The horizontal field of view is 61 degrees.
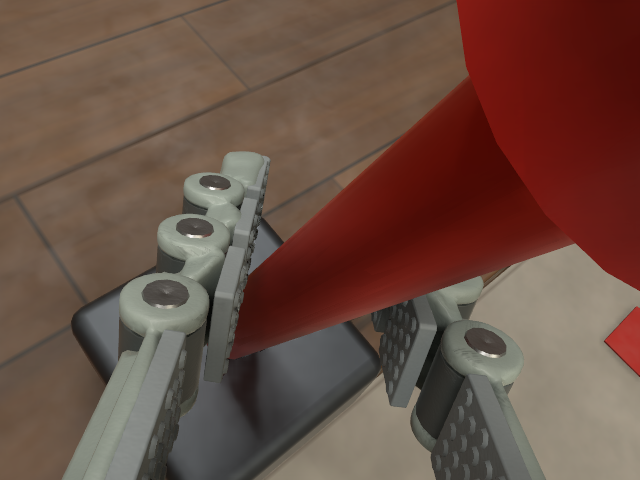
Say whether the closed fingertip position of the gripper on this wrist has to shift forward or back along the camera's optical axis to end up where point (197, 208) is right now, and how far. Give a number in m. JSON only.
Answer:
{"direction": "back", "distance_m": 0.020}

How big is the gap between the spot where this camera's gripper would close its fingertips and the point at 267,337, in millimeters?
33

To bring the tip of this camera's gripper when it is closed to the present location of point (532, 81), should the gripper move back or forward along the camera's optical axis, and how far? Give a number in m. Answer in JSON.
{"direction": "back", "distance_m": 0.114}

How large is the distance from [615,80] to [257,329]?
0.423 feet

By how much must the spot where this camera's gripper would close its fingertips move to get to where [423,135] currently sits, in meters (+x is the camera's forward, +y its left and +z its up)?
(-0.084, -0.014, 0.010)

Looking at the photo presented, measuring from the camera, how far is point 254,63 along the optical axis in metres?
0.398

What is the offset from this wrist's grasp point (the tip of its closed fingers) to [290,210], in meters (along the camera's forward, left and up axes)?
(0.188, 0.017, 0.015)

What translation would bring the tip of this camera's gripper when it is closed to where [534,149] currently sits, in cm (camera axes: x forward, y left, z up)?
(-11.3, -1.6, 0.3)

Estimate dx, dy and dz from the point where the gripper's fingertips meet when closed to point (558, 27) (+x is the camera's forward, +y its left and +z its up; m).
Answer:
(-0.117, -0.016, 0.010)

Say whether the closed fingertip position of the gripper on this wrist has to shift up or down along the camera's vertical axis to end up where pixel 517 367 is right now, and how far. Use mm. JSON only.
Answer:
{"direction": "down", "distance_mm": 26}

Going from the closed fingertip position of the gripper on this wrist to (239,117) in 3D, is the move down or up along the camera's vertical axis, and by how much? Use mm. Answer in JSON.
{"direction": "up", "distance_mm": 81}

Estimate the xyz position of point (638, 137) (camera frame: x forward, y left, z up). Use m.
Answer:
(0.031, -0.018, 0.006)

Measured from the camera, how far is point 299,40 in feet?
1.376

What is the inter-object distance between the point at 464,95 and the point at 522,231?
0.052 ft

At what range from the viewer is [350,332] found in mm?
239

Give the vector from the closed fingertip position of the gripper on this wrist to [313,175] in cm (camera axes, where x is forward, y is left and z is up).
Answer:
(20.5, 0.3, 3.9)

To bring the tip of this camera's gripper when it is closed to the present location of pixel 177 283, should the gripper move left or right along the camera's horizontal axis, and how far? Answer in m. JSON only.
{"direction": "left", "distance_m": 0.023}

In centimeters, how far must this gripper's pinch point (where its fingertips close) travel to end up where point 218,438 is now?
10.4

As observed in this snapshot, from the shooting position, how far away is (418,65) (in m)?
0.429

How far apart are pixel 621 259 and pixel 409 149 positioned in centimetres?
3.5
